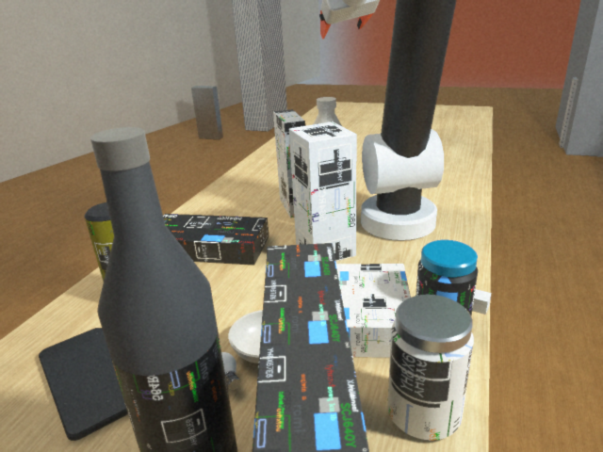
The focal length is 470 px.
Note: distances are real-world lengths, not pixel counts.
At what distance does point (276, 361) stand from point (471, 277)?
0.299 metres

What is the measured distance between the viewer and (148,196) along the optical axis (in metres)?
0.283

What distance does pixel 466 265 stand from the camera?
497 millimetres

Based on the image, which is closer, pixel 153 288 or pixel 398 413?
pixel 153 288

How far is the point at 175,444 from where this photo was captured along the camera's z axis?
339 millimetres

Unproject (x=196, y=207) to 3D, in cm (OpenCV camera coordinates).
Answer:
(-20.3, -3.5, 90.6)

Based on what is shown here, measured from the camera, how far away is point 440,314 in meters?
0.399

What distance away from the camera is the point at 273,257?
395mm

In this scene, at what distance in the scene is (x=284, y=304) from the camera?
33.6cm

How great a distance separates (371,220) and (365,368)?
30.2cm

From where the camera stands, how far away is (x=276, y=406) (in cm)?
25.5

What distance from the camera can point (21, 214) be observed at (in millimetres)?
2407

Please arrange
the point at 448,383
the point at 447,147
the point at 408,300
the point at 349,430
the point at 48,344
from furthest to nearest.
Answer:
the point at 447,147, the point at 48,344, the point at 408,300, the point at 448,383, the point at 349,430

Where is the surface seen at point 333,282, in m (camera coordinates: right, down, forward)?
(0.024, 0.043, 0.357)

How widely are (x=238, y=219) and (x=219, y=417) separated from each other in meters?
0.441

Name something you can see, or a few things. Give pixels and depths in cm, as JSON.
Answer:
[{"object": "box", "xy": [324, 186], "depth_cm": 64.5}, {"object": "jar", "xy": [429, 365], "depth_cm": 38.1}, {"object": "phone", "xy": [83, 383], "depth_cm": 49.8}, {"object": "block", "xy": [481, 301], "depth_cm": 57.4}]

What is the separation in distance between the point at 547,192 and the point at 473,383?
7.043 feet

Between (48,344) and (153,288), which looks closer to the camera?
(153,288)
